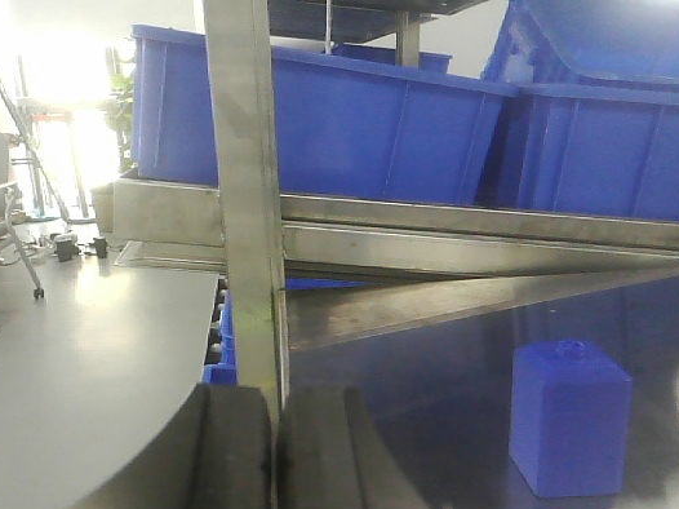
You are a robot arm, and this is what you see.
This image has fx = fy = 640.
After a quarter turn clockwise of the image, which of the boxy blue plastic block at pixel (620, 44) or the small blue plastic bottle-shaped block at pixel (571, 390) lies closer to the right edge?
the boxy blue plastic block
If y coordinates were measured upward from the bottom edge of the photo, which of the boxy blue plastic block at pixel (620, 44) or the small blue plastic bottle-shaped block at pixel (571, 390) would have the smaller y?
the small blue plastic bottle-shaped block
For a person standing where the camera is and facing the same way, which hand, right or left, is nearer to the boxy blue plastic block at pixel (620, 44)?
right
